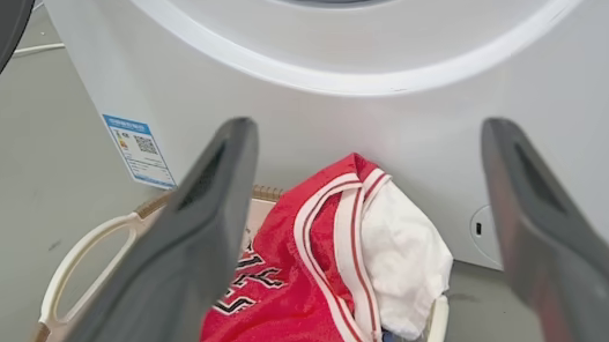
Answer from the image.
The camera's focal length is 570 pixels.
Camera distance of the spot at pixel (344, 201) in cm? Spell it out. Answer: fifty centimetres
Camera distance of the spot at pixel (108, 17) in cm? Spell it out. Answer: fifty-six centimetres
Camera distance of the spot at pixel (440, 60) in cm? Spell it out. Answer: forty-four centimetres
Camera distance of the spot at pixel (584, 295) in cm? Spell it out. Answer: seven centimetres
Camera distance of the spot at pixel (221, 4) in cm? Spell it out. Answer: fifty-one centimetres
